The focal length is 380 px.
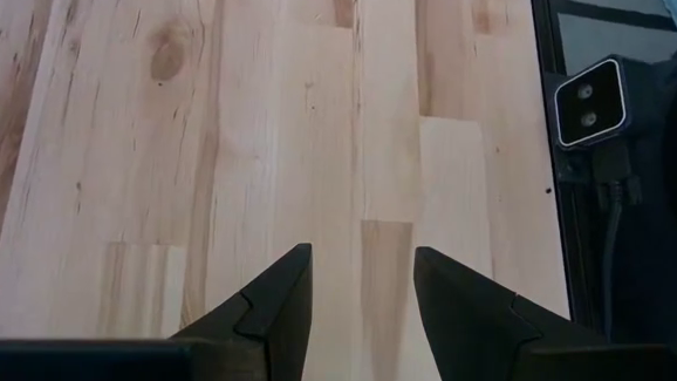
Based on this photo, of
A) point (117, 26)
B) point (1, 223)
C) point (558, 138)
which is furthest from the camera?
point (558, 138)

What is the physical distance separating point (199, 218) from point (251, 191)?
3.1 cm

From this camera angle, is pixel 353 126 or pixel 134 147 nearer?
pixel 134 147

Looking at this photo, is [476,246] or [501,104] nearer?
[476,246]

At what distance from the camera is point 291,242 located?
0.683 feet

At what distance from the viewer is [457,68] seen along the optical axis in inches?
10.28

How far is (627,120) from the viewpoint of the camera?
0.696ft

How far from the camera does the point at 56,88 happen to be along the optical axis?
0.20 meters

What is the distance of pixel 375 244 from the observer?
21.8 cm

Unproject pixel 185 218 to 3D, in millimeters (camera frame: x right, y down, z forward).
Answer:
(-82, 15, 199)

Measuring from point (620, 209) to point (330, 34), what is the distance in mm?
205

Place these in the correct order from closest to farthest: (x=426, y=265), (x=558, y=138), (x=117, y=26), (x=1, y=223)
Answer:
(x=426, y=265), (x=1, y=223), (x=117, y=26), (x=558, y=138)

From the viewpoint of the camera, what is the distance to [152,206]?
7.75 inches

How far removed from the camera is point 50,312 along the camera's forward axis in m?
0.17

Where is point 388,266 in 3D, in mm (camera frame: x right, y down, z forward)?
(28, 44, 217)

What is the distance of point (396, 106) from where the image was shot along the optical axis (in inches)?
9.59

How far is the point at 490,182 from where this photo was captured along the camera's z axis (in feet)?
0.80

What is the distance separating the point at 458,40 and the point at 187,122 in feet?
0.62

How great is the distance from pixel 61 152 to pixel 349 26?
18.5 centimetres

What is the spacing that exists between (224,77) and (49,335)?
0.526 ft

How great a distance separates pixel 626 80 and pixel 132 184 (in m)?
0.28

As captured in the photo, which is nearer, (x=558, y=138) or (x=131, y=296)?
(x=131, y=296)

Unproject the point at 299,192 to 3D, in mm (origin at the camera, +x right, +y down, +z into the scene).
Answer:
(-23, 1, 216)
